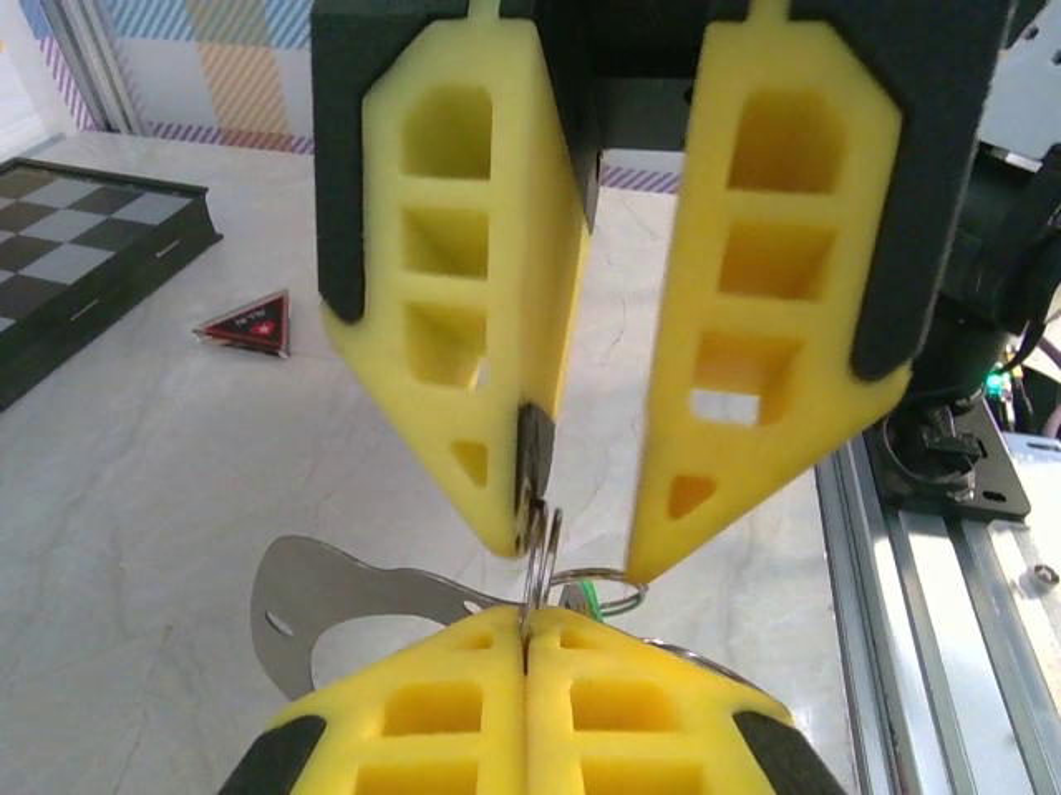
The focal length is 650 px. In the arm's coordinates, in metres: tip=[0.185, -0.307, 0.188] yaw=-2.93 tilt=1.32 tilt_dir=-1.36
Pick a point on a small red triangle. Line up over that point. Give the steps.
Small red triangle: at (249, 325)
Going straight down, the gripper lands at: (526, 645)
Gap right in the picture: about -0.176 m
Gap up in the picture: about 0.303 m
Picture right, in the arm's axes = (cos(yaw), sin(yaw)) = (cos(-2.93), sin(-2.93)) = (-0.978, -0.210)
Picture up, in the arm's axes = (-sin(yaw), cos(yaw)) = (0.210, -0.978)
Move = gap right * picture right + gap up * picture up = -0.176 * (-0.978, -0.210) + 0.303 * (0.210, -0.978) = (0.236, -0.259) m
New position = tip + move = (0.185, -0.307) + (0.236, -0.259) = (0.421, -0.566) m
Length of the move = sqrt(0.236^2 + (-0.259)^2) = 0.350 m
Lined up before the move (within 0.02 m)? 0.350 >= 0.02, so no
